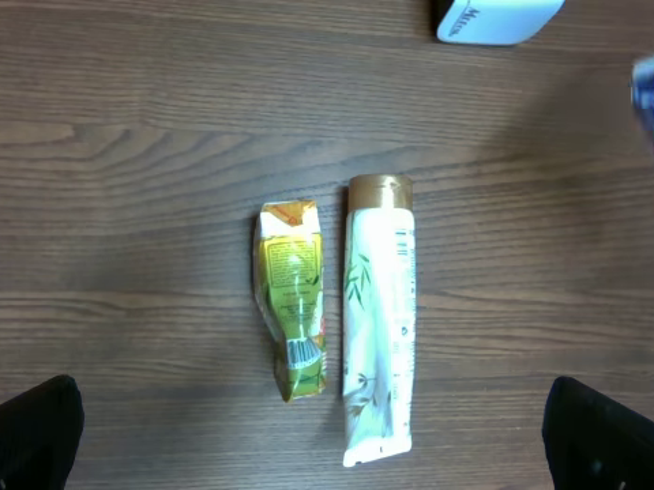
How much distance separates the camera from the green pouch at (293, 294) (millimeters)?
285 mm
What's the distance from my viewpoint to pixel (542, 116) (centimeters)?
40.1 cm
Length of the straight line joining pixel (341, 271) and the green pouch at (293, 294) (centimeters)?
7.7 cm
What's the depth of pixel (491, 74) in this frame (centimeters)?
39.2 cm
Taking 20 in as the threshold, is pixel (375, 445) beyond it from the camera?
no
